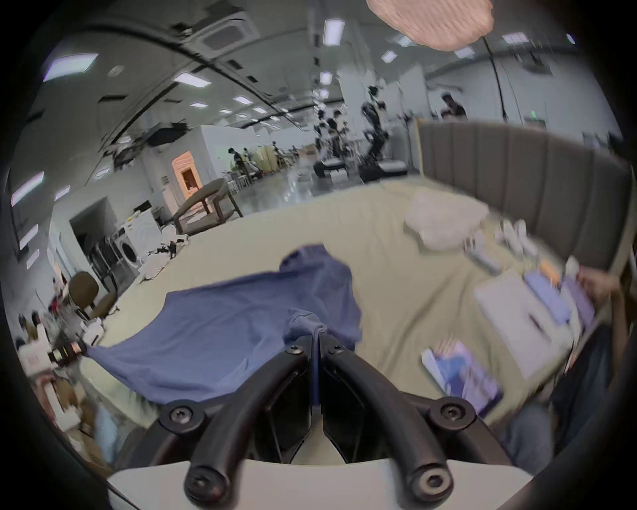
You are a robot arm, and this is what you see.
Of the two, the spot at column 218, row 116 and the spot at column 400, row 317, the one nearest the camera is the spot at column 400, row 317.
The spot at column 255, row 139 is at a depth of 21.9 feet.
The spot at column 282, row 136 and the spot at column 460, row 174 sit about 25.5 feet from each other.
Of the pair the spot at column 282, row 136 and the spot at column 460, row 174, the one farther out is the spot at column 282, row 136.
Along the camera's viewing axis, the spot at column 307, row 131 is 21.8 feet out.
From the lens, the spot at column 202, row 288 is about 1.8 feet away.
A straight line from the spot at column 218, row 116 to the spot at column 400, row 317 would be 28.8 feet long.
